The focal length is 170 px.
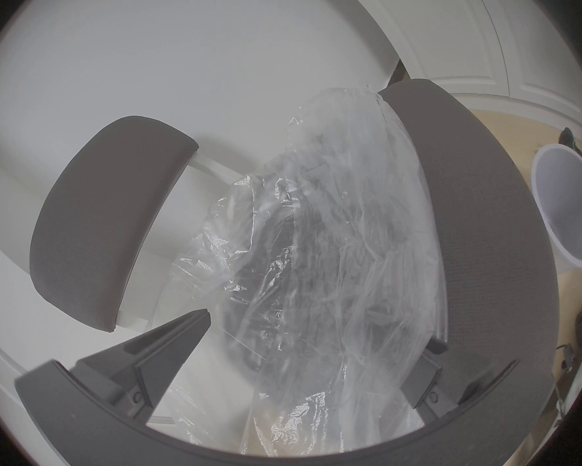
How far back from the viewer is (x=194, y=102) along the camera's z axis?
0.34 metres

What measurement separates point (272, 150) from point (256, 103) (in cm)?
15.9

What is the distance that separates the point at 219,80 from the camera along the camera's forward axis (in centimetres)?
34.9

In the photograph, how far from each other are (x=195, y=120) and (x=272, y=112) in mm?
236

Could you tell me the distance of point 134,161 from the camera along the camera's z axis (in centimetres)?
20.3

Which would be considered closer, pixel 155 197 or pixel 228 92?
pixel 155 197

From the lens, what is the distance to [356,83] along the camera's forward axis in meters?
0.56

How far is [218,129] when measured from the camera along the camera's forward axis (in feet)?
1.33

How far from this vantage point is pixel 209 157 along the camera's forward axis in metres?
0.42

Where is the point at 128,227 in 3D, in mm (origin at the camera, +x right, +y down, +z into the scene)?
(-237, -7, 184)

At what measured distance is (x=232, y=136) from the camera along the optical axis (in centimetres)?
43.4

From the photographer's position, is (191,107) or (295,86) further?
(295,86)

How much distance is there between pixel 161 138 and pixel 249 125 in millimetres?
276

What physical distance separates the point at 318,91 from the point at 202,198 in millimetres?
551

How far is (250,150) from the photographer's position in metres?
0.47

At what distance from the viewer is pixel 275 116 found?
0.47 m

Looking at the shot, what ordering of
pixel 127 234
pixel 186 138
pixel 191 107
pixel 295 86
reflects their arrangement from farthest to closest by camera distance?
pixel 295 86
pixel 191 107
pixel 186 138
pixel 127 234

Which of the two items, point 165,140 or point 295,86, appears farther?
point 295,86

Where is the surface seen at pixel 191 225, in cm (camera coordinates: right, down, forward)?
(-29.5, -2.2, 45.3)

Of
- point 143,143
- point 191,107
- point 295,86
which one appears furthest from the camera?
point 295,86

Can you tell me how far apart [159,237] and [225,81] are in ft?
1.62

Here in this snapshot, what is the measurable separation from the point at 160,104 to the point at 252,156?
310 millimetres

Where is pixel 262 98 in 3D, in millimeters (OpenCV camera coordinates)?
(-84, -412, 428)
